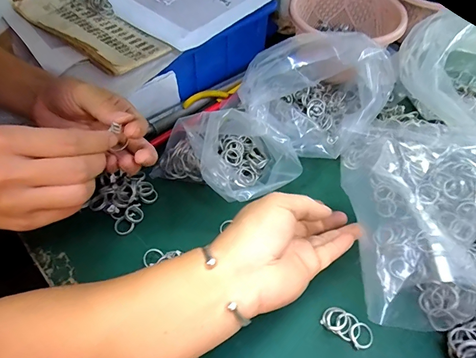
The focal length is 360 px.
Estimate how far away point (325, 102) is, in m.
0.36
